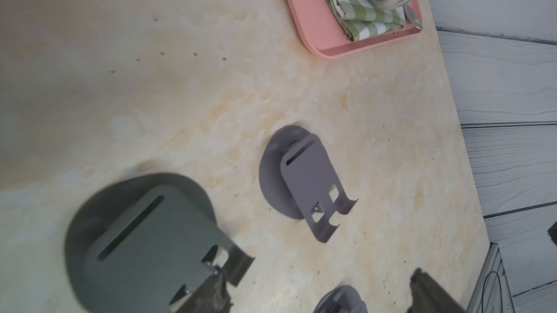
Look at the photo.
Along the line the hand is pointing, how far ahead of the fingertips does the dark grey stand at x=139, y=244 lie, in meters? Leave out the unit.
0.046

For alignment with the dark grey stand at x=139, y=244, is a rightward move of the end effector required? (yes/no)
No

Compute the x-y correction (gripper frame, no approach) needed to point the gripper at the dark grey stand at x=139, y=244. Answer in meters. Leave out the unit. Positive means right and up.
(-0.105, -0.033)

